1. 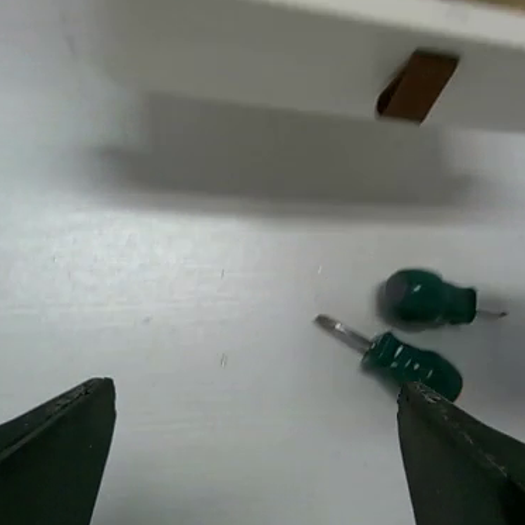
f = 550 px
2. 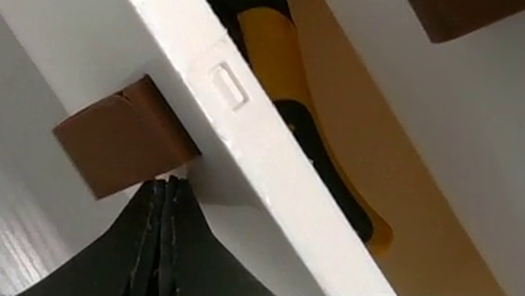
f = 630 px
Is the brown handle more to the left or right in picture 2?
Left.
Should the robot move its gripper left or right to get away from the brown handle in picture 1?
Left.
